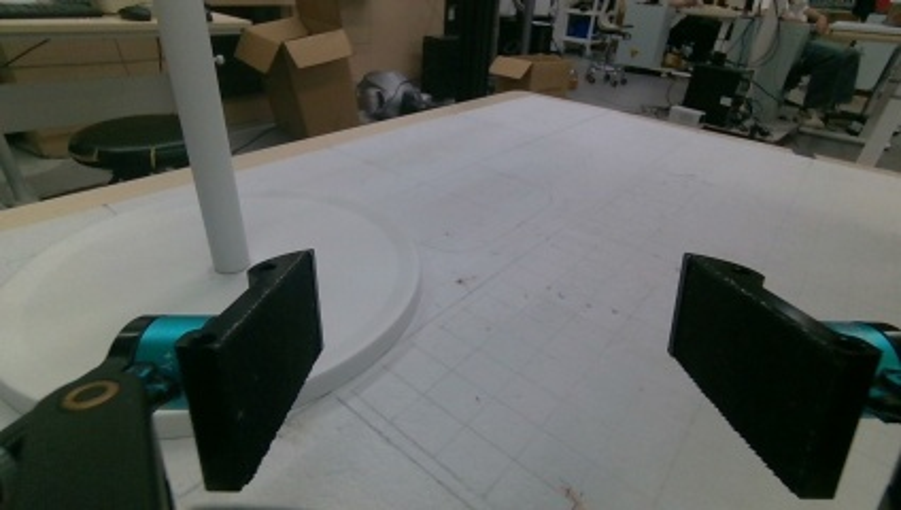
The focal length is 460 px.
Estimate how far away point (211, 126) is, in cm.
21.4
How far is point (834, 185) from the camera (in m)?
0.463
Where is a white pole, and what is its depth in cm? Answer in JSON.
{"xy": [224, 228], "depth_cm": 23.9}
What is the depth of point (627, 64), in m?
4.221
